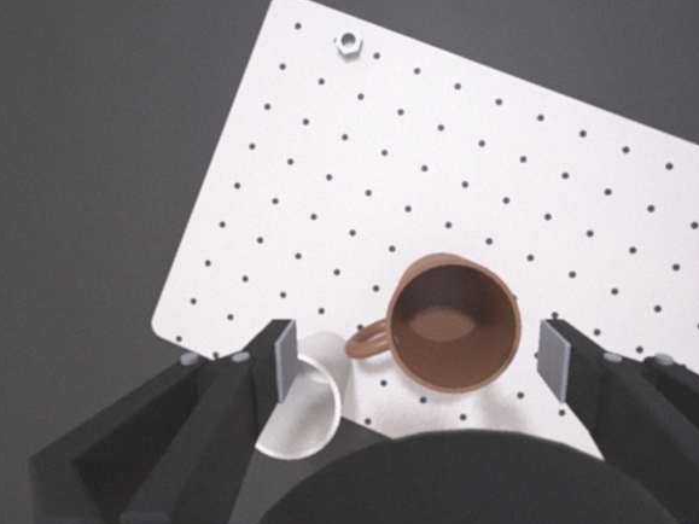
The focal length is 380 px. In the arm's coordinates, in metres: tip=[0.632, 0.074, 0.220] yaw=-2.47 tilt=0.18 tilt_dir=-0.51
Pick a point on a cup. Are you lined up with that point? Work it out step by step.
Cup: pixel (309, 400)
Going straight down, the gripper lands at: (418, 290)
Gap right in the image ~ -0.084 m
Gap up in the image ~ -0.083 m
Image right, in the arm's axes = (cos(yaw), sin(yaw)) = (cos(-2.47), sin(-2.47)) = (-0.783, -0.622)
Image up, in the arm's axes = (-sin(yaw), cos(yaw)) = (0.622, -0.783)
Move = gap right * image right + gap up * image up = -0.084 * (-0.783, -0.622) + (-0.083) * (0.622, -0.783) = (0.014, 0.117) m
Target = tip + move = (0.632, 0.074) + (0.014, 0.117) = (0.646, 0.191) m
Length of the move = sqrt(0.014**2 + 0.117**2) = 0.118 m
Lined up (within 0.02 m)? 0.118 >= 0.02, so no
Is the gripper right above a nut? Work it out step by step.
Nut: pixel (345, 36)
Going straight down, the gripper lands at: (418, 290)
Gap right in the image ~ -0.060 m
Gap up in the image ~ 0.210 m
Image right, in the arm's axes = (cos(yaw), sin(yaw)) = (cos(-2.47), sin(-2.47)) = (-0.783, -0.622)
Image up, in the arm's axes = (-sin(yaw), cos(yaw)) = (0.622, -0.783)
Move = gap right * image right + gap up * image up = -0.060 * (-0.783, -0.622) + 0.210 * (0.622, -0.783) = (0.178, -0.127) m
Target = tip + move = (0.632, 0.074) + (0.178, -0.127) = (0.810, -0.053) m
Length of the move = sqrt(0.178**2 + (-0.127)**2) = 0.219 m
Lined up (within 0.02 m)? 0.219 >= 0.02, so no
